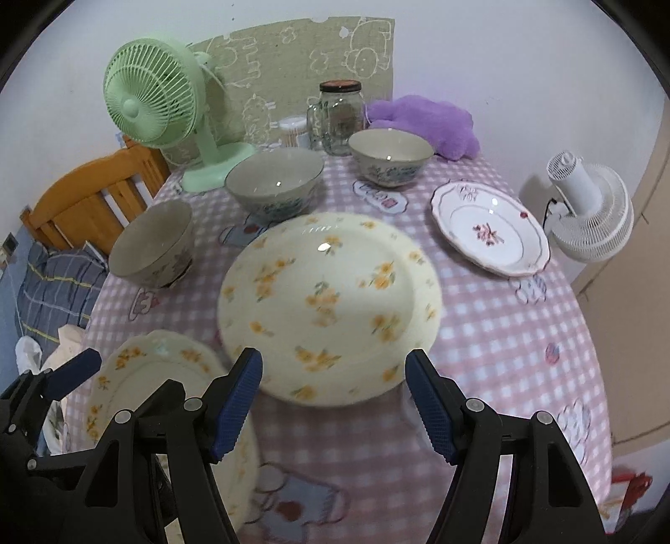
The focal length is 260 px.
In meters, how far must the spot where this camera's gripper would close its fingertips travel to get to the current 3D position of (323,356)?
0.088

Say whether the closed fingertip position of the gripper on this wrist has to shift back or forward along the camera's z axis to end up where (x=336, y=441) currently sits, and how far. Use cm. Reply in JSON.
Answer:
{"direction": "forward", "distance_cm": 5.3}

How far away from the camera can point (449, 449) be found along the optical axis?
6.2 cm

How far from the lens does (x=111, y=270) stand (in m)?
0.210

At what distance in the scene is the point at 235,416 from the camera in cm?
7.8

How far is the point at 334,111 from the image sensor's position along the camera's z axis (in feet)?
1.190

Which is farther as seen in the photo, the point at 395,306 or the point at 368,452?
the point at 395,306

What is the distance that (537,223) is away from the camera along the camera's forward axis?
272 millimetres

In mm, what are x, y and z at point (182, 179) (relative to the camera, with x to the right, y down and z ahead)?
(-307, -219, 430)

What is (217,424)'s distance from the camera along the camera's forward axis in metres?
0.065

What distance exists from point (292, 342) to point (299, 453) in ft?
0.326

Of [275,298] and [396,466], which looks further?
[275,298]

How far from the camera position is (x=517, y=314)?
233mm

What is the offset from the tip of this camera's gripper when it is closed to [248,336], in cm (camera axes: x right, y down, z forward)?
(-7.2, 0.5, 7.8)

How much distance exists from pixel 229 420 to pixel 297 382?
11.4 cm

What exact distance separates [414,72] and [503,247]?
15.38 inches

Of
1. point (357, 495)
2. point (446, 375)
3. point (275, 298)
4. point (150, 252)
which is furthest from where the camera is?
point (150, 252)

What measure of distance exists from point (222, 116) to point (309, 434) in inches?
23.39

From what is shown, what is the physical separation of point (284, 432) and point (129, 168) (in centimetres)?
70.1

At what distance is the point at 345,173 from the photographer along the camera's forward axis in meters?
0.397

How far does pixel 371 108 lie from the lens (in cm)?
41.2

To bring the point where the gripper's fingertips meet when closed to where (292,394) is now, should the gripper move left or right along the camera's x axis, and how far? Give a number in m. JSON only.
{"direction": "left", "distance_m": 0.031}

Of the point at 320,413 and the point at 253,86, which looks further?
the point at 253,86

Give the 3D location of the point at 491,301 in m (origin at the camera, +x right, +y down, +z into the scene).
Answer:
(0.174, 0.016, 0.245)

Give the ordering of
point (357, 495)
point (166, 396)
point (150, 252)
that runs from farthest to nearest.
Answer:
point (150, 252)
point (357, 495)
point (166, 396)

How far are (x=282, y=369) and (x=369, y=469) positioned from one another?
10.9 cm

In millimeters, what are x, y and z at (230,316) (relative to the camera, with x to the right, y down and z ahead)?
(-92, 26, 217)
